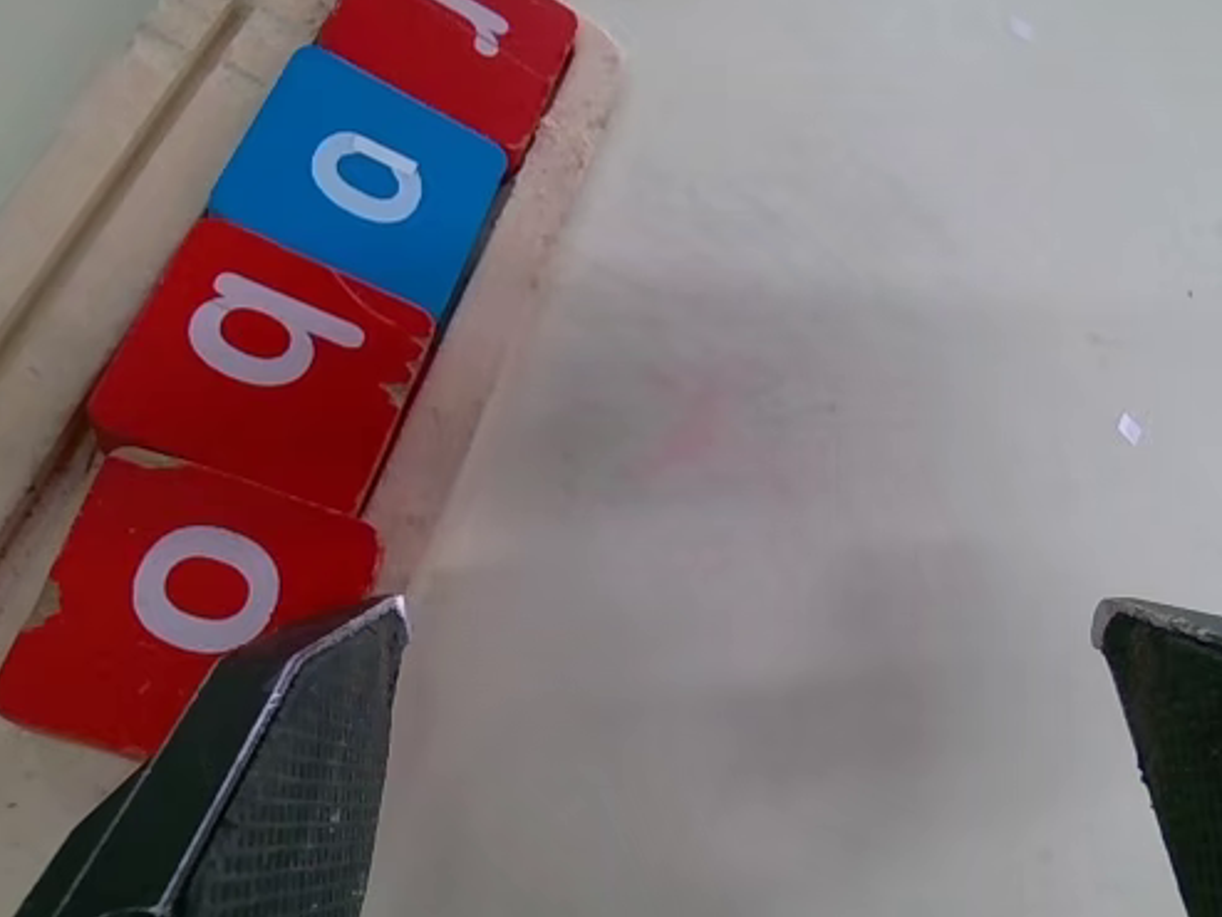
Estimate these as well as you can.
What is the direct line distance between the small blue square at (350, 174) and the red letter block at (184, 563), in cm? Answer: 5.7
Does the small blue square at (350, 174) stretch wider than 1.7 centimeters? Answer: Yes
